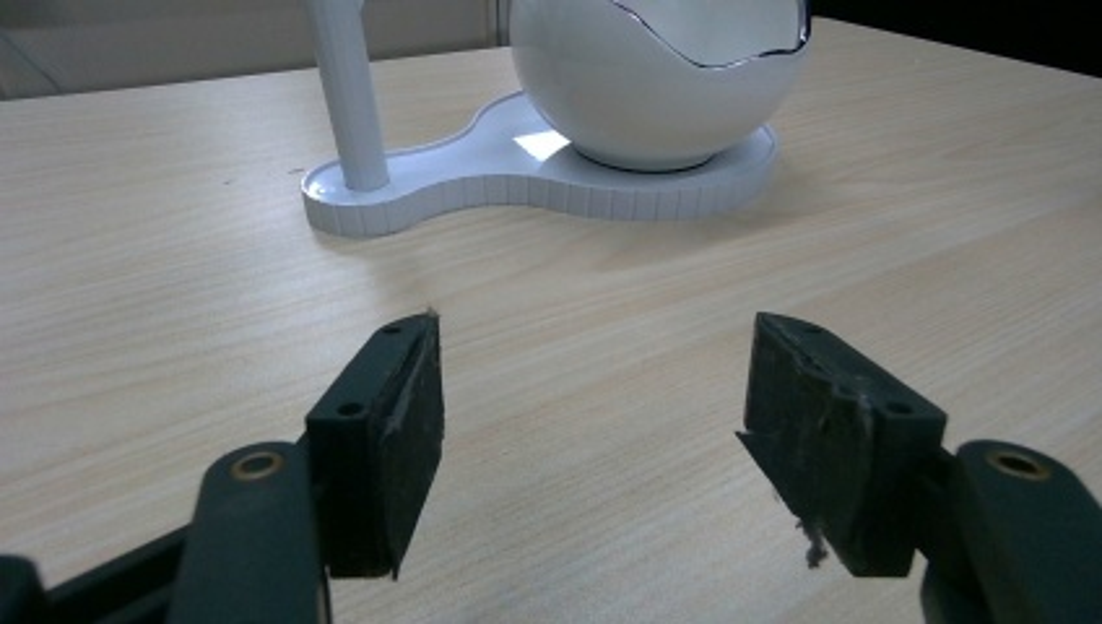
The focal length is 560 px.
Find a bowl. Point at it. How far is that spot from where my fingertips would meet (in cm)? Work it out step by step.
Where the fingertips would meet: pixel (602, 344), depth: about 11.2 cm
Bowl: pixel (656, 76), depth: about 21.3 cm
Forward = object depth - fingertip depth = 21.3 - 11.2 = 10.1 cm
Right of the fingertips: about 3.0 cm
Down from the fingertips: about -9.5 cm
Straight-line distance = sqrt(forward^2 + right^2 + down^2) = sqrt(10.1^2 + 3.0^2 + (-9.5)^2) = 14.2 cm
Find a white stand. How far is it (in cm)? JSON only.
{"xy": [510, 162], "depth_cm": 26.7}
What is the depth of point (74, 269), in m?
0.206
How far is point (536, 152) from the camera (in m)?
0.276
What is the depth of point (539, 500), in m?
0.136
